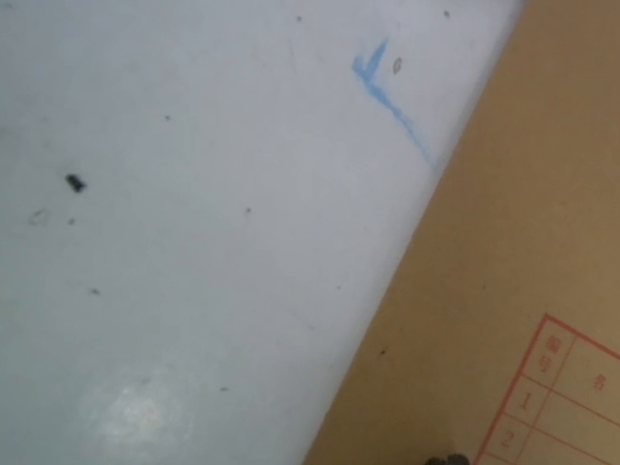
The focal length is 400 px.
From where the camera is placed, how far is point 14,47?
0.091 meters

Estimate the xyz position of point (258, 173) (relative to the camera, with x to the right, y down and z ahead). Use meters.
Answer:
(-0.009, -0.011, 0.090)

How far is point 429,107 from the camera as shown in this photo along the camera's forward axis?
0.087 m

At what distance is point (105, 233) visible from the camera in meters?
0.091

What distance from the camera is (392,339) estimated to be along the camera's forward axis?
88 millimetres

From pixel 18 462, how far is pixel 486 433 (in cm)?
9.3

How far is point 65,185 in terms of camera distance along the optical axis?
9.2 cm

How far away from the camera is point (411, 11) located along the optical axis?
0.087 m

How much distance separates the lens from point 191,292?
9.1cm

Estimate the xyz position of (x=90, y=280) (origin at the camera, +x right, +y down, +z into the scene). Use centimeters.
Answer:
(-3.9, 0.9, 9.2)

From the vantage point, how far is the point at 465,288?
87mm

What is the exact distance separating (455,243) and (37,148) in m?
0.081

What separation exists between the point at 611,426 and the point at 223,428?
9.3cm

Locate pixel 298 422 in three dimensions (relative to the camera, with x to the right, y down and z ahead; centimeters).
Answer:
(-0.2, 3.8, 9.0)

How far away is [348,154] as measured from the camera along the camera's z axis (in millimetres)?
89

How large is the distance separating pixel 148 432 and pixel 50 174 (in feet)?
0.162

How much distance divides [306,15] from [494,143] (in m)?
0.048

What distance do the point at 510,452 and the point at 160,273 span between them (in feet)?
0.282
